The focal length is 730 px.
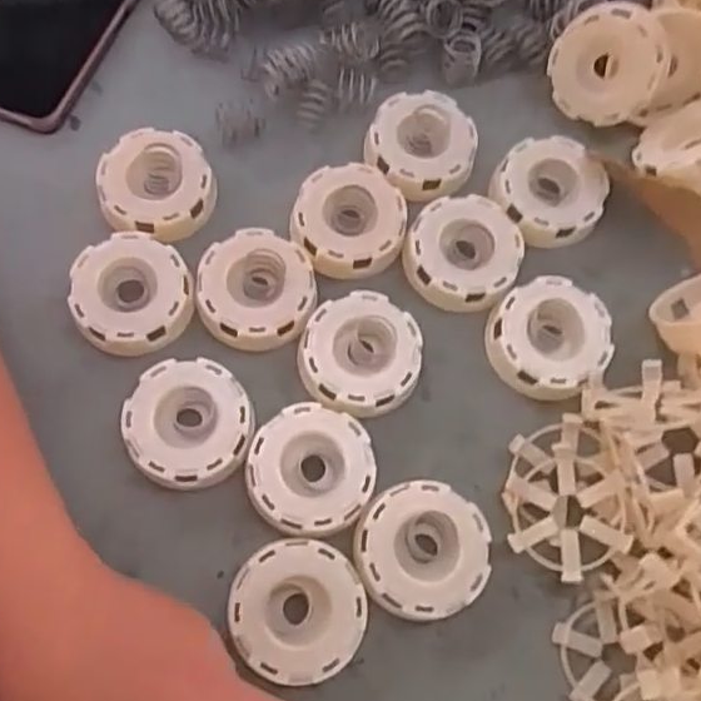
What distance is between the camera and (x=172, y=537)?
1.212ft

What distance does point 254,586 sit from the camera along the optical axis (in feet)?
1.15

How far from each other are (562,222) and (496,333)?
3.14 inches

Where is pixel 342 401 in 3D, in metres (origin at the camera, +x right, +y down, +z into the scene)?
(-0.004, 0.027, 0.385)

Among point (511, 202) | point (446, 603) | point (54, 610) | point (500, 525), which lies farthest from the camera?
point (511, 202)

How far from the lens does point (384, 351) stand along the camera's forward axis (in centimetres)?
39.6

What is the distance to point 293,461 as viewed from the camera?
0.38 meters

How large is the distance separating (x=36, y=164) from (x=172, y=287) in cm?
13.3

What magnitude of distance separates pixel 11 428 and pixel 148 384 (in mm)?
69

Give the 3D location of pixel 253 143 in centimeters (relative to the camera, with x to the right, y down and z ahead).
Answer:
(-6.0, -12.7, 44.3)

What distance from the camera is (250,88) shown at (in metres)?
0.45

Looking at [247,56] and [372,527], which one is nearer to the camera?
[372,527]

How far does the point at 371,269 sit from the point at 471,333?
6.8 cm

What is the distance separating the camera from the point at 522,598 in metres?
0.38

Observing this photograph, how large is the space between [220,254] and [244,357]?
59mm

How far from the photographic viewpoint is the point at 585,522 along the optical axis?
37.2 cm

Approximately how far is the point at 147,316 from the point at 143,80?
6.65 inches

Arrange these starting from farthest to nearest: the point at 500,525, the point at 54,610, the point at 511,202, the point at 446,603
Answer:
the point at 511,202 > the point at 500,525 > the point at 446,603 > the point at 54,610

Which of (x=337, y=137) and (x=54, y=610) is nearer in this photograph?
(x=54, y=610)

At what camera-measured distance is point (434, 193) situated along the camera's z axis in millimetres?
434

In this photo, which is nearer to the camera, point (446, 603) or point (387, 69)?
point (446, 603)

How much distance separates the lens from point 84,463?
0.37m

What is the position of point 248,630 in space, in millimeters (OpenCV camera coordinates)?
(-48, 132, 342)
